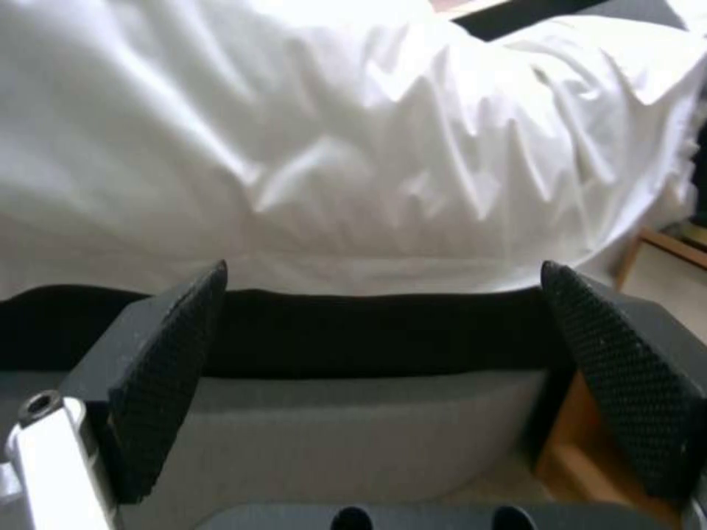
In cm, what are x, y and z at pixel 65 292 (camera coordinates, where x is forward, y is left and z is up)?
(24.1, 19.7, -1.5)

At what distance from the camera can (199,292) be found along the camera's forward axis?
3.95 inches

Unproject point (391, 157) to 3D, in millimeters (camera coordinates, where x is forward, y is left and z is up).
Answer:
(254, -26, 57)

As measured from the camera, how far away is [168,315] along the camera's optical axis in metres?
0.09

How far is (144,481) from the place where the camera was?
0.08 meters

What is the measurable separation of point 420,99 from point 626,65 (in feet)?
0.69

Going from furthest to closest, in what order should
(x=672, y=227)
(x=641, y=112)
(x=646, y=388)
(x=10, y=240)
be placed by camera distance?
(x=672, y=227)
(x=641, y=112)
(x=10, y=240)
(x=646, y=388)

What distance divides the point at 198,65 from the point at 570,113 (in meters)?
0.30

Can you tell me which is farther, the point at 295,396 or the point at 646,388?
the point at 295,396

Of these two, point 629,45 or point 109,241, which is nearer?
point 109,241

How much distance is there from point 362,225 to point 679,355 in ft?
0.66

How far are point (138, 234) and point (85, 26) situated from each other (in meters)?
0.09

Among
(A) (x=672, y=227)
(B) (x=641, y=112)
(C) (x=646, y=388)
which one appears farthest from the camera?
(A) (x=672, y=227)

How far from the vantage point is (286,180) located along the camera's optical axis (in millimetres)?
233

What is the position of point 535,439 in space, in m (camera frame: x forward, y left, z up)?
(0.669, -0.341, -0.249)

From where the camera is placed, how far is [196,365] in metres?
0.10

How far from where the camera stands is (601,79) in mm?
312

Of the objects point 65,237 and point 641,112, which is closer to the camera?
point 65,237

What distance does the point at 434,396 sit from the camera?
44.9cm

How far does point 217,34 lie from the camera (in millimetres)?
210

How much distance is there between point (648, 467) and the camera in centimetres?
8.0

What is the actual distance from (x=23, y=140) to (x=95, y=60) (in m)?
0.05

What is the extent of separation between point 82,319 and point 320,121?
20.1 centimetres
